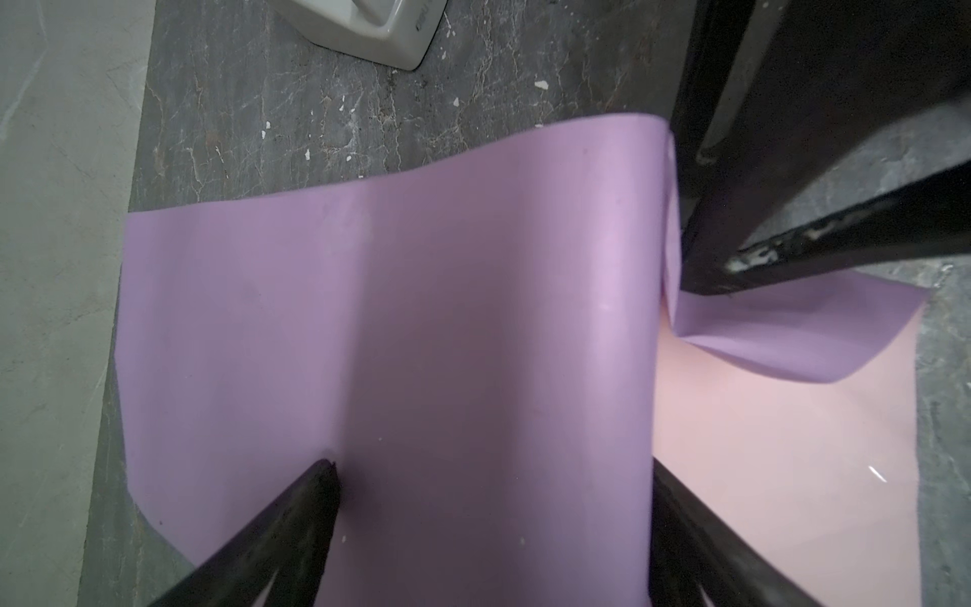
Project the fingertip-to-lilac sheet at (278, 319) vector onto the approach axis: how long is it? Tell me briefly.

About 0.031 m.

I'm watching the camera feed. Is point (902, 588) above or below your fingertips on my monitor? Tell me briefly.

Point (902, 588) appears below the fingertips in the picture.

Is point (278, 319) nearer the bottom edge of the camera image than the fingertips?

No.

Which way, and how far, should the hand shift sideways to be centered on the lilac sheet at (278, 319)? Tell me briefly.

Looks like 0.064 m to the left.

